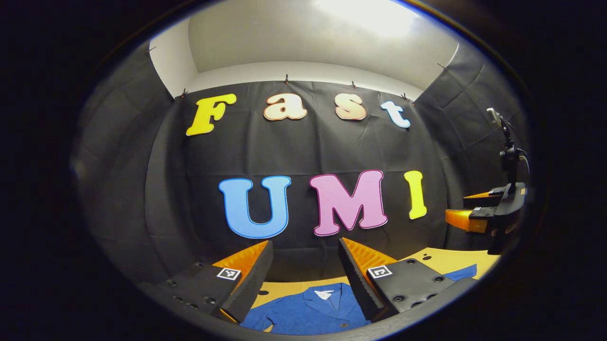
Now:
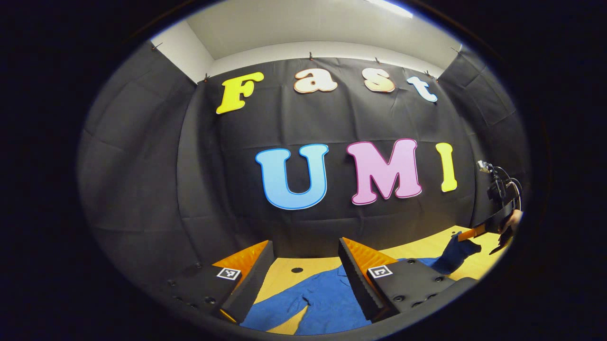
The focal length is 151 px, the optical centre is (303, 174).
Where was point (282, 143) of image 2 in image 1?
[246, 173]
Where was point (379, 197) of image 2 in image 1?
[342, 229]
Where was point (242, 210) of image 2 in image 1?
[206, 235]
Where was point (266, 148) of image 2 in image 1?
[229, 177]
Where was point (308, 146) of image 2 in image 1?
[270, 178]
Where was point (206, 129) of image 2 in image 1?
[175, 149]
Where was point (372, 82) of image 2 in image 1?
[343, 109]
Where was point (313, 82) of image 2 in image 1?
[283, 109]
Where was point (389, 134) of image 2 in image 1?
[355, 165]
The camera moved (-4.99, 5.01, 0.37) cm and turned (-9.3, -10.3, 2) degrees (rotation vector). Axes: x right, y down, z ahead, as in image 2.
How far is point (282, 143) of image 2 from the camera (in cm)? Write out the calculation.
Match in image 1: (246, 173)
Lens distortion: small
With the camera's turn undone = (246, 173) rotated by (9.3, 10.3, -2) degrees = (274, 150)
Disparity in x = 274 - 282 = -8 px, too small to triangulate
Depth by eye: about 69.0 cm
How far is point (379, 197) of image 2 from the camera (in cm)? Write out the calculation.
Match in image 1: (342, 229)
Lens distortion: too large to triangulate
Depth by eye: about 64.1 cm
